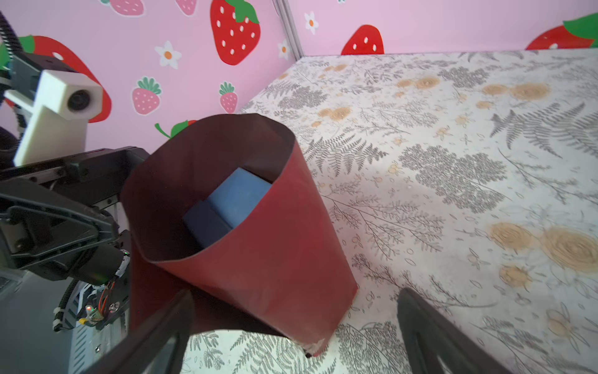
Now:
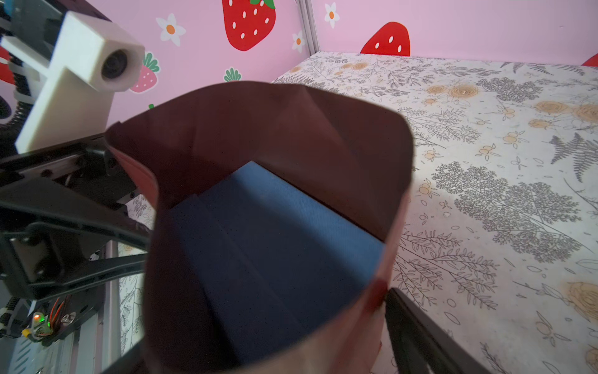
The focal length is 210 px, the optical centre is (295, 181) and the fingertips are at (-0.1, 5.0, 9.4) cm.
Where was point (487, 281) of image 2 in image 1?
[436, 232]
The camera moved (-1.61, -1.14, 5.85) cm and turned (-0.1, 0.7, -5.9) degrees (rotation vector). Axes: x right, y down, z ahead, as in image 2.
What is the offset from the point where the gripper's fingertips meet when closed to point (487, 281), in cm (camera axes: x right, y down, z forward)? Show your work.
Same point in image 1: (436, 232)
Lens distortion: small
Without the rotation = (436, 232) rotated by (0.1, -0.7, 5.9) degrees = (426, 245)
Shift in x = 426 - 487 = -61 px
Pixels from centre = 426 - 295 = 131 px
Depth = (focal length * move right - pixels from centre * move ahead) / shift = (210 * (-1.61) - 131 * 5.85) / (-61) = (-338.1 - 766.35) / (-61) = -1104.45 / (-61) = 18.1 cm
Right of the camera ~ 16.6 cm
Down from the camera ~ 8.0 cm
From the fingertips = (right, down, depth) - fingertips = (16.6, 8.0, 18.1) - (-0.1, 5.0, 9.4) = (16.7, 3.0, 8.7) cm
Between the fingers? no
